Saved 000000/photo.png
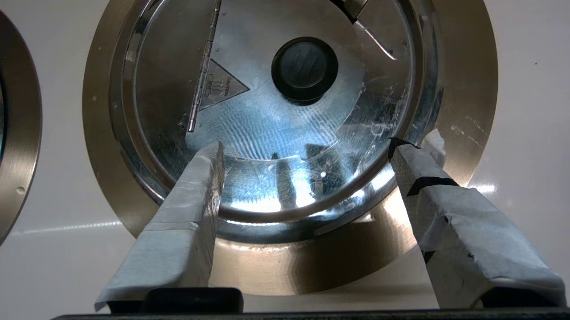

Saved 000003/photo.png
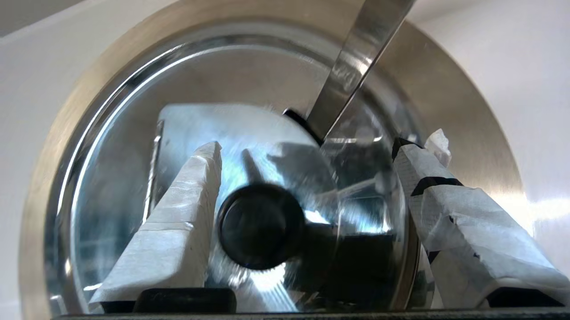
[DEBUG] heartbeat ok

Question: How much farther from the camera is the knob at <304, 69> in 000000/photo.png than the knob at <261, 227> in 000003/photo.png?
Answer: 8.8 centimetres.

